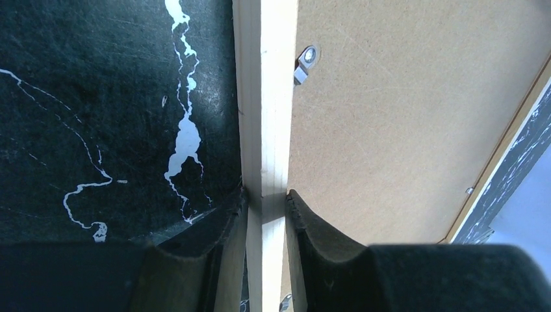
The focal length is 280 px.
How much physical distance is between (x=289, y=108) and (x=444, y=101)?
5.80 inches

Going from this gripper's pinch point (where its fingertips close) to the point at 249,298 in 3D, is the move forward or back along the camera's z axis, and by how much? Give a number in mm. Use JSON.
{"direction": "forward", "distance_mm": 56}

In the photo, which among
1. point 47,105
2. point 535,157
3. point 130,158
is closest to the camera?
point 47,105

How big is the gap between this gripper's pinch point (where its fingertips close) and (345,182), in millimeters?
67

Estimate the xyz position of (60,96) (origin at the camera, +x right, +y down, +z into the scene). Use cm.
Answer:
(-6.5, -1.9, 8.6)

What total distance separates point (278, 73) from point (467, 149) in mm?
262

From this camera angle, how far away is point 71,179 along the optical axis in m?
0.100

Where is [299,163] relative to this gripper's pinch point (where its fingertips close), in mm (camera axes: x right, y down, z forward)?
(18, -15, 4)

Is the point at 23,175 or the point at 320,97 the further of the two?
the point at 320,97

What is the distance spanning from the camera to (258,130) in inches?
4.56

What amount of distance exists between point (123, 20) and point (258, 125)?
57mm

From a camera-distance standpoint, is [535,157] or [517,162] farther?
[535,157]

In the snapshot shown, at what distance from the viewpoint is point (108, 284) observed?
0.031m

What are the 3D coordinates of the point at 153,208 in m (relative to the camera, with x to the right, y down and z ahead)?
(-0.053, 0.022, 0.125)

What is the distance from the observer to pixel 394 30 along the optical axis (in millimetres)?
137

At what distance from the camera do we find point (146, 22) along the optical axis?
0.088 metres

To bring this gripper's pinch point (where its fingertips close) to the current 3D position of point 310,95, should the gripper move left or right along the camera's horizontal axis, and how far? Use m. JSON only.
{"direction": "right", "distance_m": 0.021}

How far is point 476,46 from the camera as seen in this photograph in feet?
0.612

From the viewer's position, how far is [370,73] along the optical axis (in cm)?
14.4

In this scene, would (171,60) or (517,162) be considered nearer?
(171,60)

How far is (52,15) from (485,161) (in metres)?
0.409

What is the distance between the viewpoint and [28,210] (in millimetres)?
98

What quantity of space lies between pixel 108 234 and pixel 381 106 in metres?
0.155

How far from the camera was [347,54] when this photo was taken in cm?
13.0

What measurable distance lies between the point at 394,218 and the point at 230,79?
8.92 inches

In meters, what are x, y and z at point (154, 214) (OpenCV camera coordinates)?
(-0.053, 0.025, 0.127)

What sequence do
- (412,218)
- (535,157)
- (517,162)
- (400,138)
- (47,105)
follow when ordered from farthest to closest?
(535,157) > (517,162) > (412,218) > (400,138) > (47,105)
